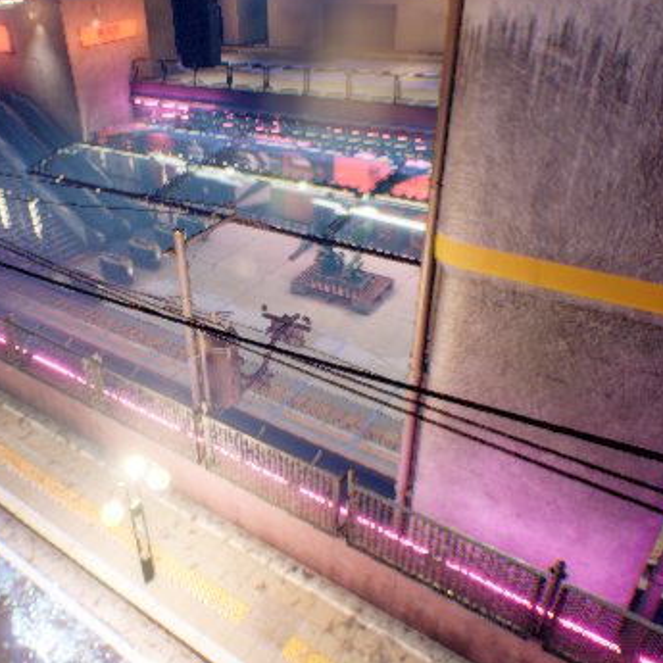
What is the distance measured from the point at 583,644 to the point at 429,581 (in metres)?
1.77

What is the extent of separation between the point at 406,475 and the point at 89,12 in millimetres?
33796

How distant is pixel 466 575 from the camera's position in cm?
791

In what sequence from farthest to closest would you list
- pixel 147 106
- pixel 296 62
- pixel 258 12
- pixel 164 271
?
pixel 258 12
pixel 296 62
pixel 147 106
pixel 164 271

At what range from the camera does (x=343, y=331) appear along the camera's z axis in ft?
86.6

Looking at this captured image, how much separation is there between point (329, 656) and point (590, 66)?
766cm

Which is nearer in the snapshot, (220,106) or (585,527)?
(585,527)

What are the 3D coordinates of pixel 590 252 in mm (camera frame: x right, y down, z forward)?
(2624, -842, 7026)

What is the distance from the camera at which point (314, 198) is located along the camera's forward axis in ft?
112

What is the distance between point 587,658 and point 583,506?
1.76 metres

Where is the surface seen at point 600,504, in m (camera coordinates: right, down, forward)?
(3.26, 2.16, 8.57)

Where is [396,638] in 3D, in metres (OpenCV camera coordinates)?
(0.80, 4.21, 8.89)

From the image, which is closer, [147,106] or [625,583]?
[625,583]

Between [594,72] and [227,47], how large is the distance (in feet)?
184

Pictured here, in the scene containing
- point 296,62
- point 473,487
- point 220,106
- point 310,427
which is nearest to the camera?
point 473,487

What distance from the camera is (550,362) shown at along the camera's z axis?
7930 millimetres

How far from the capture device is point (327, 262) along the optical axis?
92.4ft

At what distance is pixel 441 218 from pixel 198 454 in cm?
519

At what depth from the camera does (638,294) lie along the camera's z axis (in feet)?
23.0

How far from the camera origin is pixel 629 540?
866 cm

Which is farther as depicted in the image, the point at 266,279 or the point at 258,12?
the point at 258,12

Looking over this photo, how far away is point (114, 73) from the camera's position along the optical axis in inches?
1401

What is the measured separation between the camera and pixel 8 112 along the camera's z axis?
110 ft
